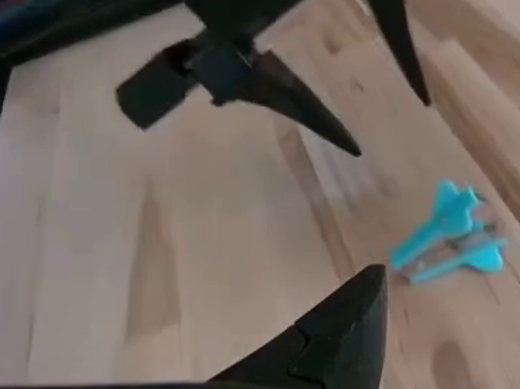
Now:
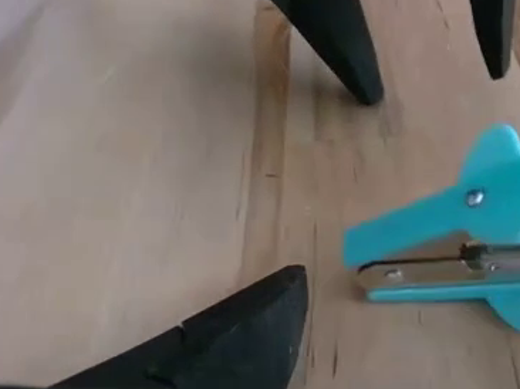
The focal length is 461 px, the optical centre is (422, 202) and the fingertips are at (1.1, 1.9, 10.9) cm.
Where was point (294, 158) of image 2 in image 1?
[345, 228]
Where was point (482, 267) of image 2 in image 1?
[459, 248]
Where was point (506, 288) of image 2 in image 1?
[475, 254]
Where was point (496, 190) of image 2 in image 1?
[450, 213]
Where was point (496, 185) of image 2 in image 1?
[449, 210]
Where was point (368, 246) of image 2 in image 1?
[406, 256]
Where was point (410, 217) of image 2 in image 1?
[420, 237]
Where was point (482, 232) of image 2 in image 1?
[451, 232]
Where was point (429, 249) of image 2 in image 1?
[431, 248]
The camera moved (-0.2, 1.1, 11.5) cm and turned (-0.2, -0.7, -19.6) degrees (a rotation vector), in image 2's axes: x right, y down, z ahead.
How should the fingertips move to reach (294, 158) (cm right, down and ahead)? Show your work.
Same point in image 1: (345, 228)
Lens distortion: small
Corrected for the turn = (345, 228) rotated by (0.2, 0.7, 19.6) degrees = (347, 200)
Parallax in x = 347 - 294 = 53 px
Pixels from centre = 347 - 422 = -75 px
Depth = (focal length · move right - pixels from centre · move ahead) / parallax = (461 · (-0.2) - (-75) · 11.5) / 53 = (-92.2 - (-862.5)) / 53 = 770.3 / 53 = 14.5 cm
Right of the camera = (x - centre x) · depth / focal length = (294 - 422) · 14.5 / 461 = -4.0 cm
Down from the camera = (y - centre y) · depth / focal length = (158 - 202) · 14.5 / 461 = -1.4 cm
From the fingertips = (right, down, depth) - fingertips = (-4.0, -1.4, 14.5) - (1.1, 1.9, 10.9) = (-5.1, -3.3, 3.6) cm
If I closed now, would that point be between the fingertips? no
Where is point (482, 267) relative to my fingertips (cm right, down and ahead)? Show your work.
Same point in image 1: (459, 248)
Lens distortion: small
Corrected for the turn = (459, 248) rotated by (0.2, 0.7, 19.6) degrees = (447, 257)
Parallax in x = 447 - 482 = -35 px
Pixels from centre = 447 - 422 = 25 px
Depth = (focal length · move right - pixels from centre · move ahead) / parallax = (461 · (-0.2) - 25 · 11.5) / (-35) = (-92.2 - 287.5) / (-35) = -379.7 / (-35) = 10.8 cm
Right of the camera = (x - centre x) · depth / focal length = (482 - 422) · 10.8 / 461 = 1.4 cm
Down from the camera = (y - centre y) · depth / focal length = (267 - 202) · 10.8 / 461 = 1.5 cm
From the fingertips = (right, down, depth) - fingertips = (1.4, 1.5, 10.8) - (1.1, 1.9, 10.9) = (0.3, -0.4, -0.1) cm
If I closed now, would that point be between the fingertips? yes
